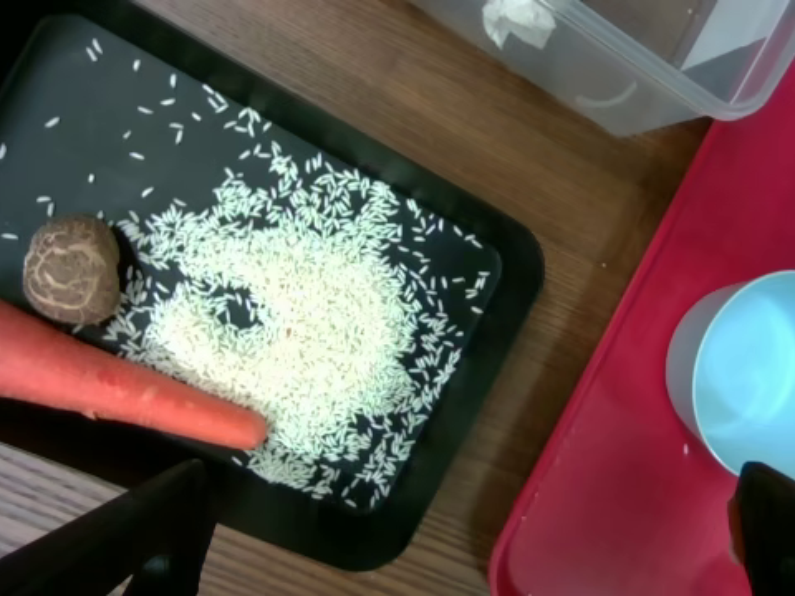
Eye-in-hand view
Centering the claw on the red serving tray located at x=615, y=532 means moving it 9cm to the right and 20cm down.
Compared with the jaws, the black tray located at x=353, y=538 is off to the left.
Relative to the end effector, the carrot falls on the left.
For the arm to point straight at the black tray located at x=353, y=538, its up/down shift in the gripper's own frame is 17cm down.
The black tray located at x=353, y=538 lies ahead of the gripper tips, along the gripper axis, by 13cm.
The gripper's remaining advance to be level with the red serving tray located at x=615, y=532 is 16cm.
